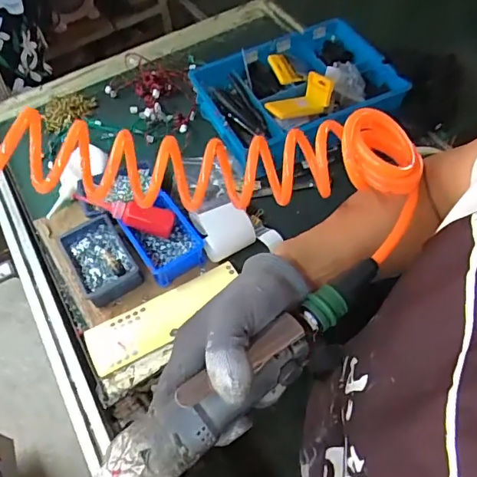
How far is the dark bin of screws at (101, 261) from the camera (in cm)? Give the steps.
Edge pixels: (79, 225), (121, 296)
True size ≈ 13.9 cm
Size in the image = √((121 - 79)² + (296 - 225)²) = 82 px
Focal length ≈ 470 px
Distance from the camera = focal length · true size / size in the image = 470 · 13.9 / 82 = 79.7 cm
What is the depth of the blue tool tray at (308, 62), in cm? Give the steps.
Edge pixels: (215, 129), (378, 52)
True size ≈ 36.5 cm
Size in the image = √((378 - 215)² + (129 - 52)²) = 180 px
Distance from the camera = focal length · true size / size in the image = 470 · 36.5 / 180 = 95.3 cm
